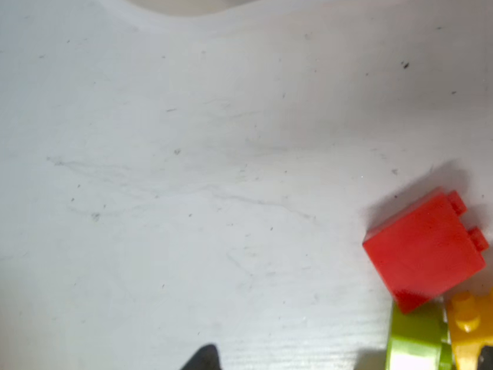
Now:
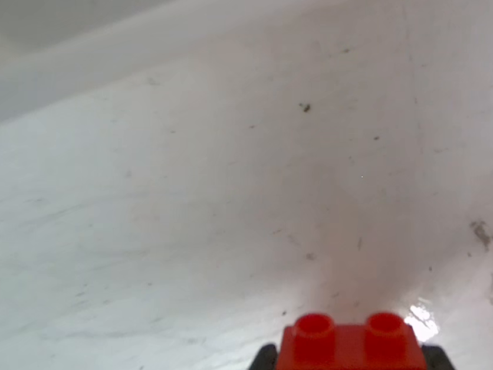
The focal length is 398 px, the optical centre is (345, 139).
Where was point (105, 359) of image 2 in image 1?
[249, 218]
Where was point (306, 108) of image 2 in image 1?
[405, 65]
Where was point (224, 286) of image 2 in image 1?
[333, 183]
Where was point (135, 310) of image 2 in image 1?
[273, 188]
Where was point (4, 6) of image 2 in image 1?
out of view
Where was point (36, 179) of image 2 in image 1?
[228, 91]
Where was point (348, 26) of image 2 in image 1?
[442, 11]
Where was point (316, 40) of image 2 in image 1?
[419, 19]
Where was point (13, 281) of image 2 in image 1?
[204, 155]
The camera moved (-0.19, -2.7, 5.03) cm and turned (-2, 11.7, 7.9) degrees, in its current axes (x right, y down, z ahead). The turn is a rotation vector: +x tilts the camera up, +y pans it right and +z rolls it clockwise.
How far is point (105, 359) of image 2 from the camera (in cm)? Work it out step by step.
Match in image 1: (249, 218)
Lens distortion: small, but non-square pixels can throw off triangulation
Estimated depth ≈ 12.1 cm
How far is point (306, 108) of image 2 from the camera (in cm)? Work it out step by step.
Match in image 1: (405, 65)
Lens distortion: small, but non-square pixels can throw off triangulation
Estimated depth ≈ 11.6 cm
